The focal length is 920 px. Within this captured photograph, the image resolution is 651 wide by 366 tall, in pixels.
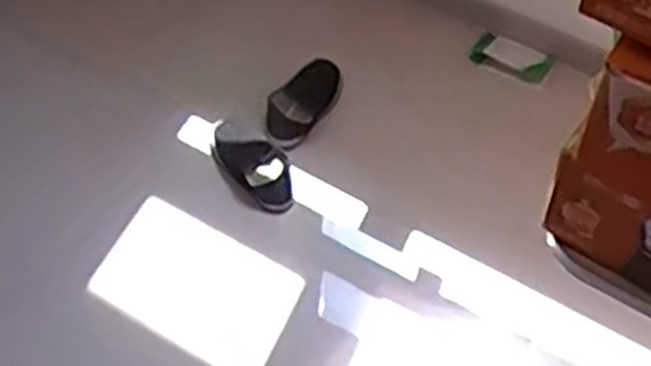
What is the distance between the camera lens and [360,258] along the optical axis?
2877 mm

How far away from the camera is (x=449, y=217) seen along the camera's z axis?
201.4 centimetres

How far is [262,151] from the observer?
178.8 cm

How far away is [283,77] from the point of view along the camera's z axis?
2134 millimetres

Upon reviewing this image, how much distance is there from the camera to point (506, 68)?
6.573ft

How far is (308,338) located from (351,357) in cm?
8.3

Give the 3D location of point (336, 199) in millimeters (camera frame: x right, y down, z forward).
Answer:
(24, 33, 1871)

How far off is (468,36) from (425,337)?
77.5 cm

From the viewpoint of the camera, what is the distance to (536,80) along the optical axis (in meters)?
2.016

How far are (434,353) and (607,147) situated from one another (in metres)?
1.016

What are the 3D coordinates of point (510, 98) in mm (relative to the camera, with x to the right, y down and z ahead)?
(411, -186, 2018)

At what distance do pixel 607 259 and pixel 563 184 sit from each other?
8.9 cm

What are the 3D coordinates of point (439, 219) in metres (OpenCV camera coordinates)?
(0.251, 0.081, 2.009)

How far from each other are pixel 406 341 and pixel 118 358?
1.857 ft

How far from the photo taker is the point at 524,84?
202.9 cm

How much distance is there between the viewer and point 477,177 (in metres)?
2.009

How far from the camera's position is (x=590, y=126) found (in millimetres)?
703

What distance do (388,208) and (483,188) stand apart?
0.226 metres
